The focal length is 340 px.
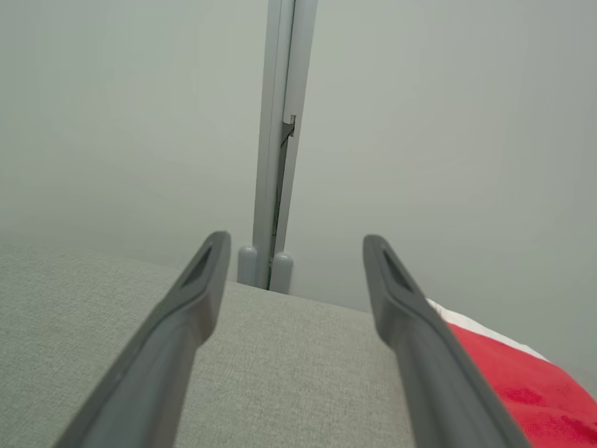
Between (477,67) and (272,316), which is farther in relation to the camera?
(477,67)

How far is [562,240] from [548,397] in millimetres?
372

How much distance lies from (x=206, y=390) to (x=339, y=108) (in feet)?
1.35

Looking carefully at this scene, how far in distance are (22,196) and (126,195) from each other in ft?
0.83

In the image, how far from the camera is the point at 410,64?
458 mm

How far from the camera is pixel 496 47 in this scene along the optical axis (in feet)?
1.41

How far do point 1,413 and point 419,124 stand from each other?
1.751 feet

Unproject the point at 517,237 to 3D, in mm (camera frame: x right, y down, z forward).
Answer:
(352, 22, 537)

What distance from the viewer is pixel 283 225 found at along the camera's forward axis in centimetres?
60.9

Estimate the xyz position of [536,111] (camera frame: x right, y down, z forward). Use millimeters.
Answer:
(326, -154, 454)

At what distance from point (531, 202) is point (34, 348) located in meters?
0.63

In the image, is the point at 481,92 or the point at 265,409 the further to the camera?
the point at 481,92

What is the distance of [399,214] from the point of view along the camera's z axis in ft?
1.83

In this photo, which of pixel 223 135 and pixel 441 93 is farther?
pixel 223 135

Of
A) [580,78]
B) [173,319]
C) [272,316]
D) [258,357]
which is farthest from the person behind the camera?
[580,78]

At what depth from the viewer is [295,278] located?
2.160 feet

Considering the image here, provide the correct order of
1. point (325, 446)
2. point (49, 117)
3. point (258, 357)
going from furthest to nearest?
1. point (49, 117)
2. point (258, 357)
3. point (325, 446)

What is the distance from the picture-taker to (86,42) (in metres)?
0.52

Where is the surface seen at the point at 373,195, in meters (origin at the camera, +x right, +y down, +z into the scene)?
(0.122, -0.047, 0.551)

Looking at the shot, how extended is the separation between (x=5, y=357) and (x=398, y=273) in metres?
0.30

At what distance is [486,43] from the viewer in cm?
43.0

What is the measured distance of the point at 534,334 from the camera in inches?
23.96

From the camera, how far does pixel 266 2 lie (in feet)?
1.51
